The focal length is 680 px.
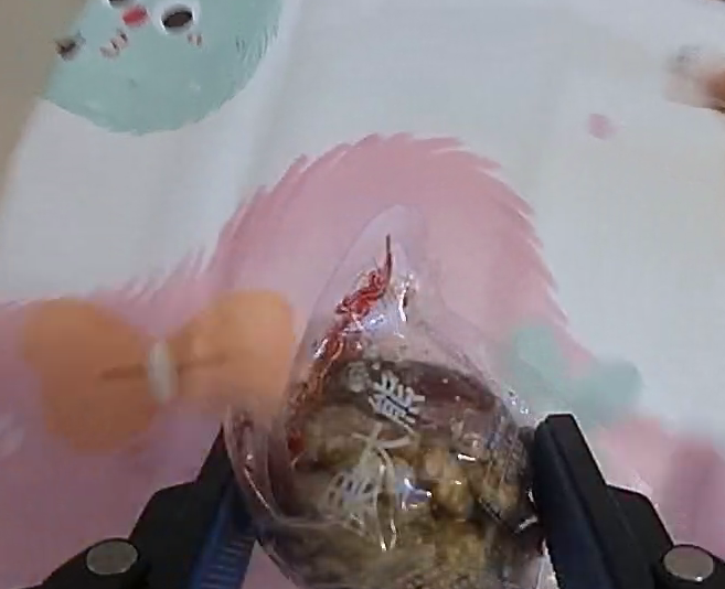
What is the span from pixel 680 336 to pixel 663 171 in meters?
0.070

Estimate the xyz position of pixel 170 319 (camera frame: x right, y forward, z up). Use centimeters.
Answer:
(-6.7, 23.0, -0.9)

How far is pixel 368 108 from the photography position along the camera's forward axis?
10.09 inches

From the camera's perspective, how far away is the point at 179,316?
0.231 m

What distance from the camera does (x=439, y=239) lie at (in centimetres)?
24.4

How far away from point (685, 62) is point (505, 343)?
163 millimetres

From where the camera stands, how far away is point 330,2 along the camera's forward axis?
269 millimetres

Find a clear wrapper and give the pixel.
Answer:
[407,496]

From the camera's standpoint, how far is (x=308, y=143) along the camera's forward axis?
0.823 ft

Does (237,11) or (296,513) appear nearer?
(296,513)

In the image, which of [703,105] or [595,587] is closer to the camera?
[595,587]

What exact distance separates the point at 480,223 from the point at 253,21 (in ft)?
0.412

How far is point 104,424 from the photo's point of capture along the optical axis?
219 millimetres

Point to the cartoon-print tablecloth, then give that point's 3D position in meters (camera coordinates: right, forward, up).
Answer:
[396,88], at (0.013, 0.259, 0.081)

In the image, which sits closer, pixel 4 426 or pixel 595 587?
pixel 595 587

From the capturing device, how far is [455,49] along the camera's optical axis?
10.50 inches

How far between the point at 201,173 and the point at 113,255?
0.146ft

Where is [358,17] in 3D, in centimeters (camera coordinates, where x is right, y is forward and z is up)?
(-0.3, 26.8, 11.6)

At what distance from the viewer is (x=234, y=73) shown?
0.843 feet
